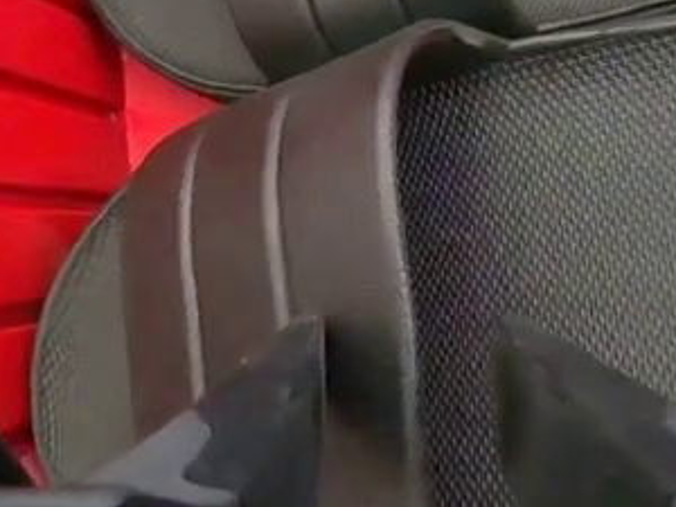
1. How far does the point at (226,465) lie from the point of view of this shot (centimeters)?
6.3cm
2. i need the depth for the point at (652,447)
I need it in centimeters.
6.6cm
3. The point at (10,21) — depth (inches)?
8.0in
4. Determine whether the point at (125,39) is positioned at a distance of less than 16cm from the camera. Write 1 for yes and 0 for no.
0
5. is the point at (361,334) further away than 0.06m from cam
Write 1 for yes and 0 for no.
1
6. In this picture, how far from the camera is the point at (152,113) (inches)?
9.7in
